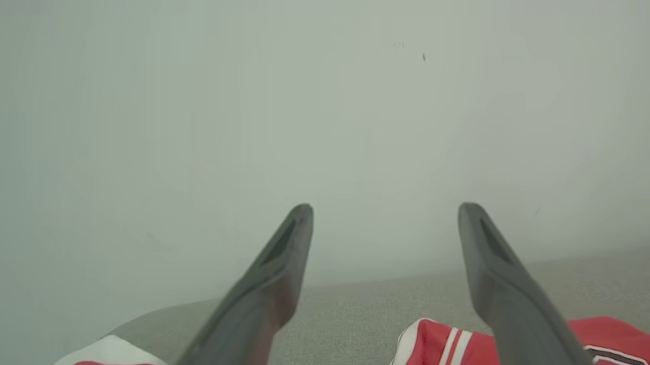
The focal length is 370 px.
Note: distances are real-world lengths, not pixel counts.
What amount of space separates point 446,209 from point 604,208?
0.845ft

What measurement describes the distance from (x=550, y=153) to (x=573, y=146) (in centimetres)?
3.6

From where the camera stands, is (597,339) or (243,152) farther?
(243,152)

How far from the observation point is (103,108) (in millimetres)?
505

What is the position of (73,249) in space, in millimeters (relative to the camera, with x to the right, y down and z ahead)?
(-359, 97, 577)

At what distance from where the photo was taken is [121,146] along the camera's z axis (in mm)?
520

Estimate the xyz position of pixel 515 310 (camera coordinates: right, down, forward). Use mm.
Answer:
(39, 27, 71)

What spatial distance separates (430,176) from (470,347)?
296 millimetres

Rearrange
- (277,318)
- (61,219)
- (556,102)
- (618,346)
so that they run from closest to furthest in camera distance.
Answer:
(277,318), (618,346), (556,102), (61,219)

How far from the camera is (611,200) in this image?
1.695ft

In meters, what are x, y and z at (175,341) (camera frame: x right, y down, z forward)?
(-0.147, 0.158, 0.389)

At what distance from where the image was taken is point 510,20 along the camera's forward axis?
1.455 feet

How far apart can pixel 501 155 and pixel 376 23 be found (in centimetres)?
25.1

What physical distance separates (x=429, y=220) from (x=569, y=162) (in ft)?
0.739

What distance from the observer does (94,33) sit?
474 mm

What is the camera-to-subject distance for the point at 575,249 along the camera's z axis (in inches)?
21.53

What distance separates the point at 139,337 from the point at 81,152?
0.862 ft

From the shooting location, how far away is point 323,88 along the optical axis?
1.585 feet

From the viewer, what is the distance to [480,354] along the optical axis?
0.239 metres

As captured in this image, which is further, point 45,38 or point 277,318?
point 45,38

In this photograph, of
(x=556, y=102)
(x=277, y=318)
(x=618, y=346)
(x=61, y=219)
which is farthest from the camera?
(x=61, y=219)

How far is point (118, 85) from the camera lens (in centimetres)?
49.4

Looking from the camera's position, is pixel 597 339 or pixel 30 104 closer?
pixel 597 339
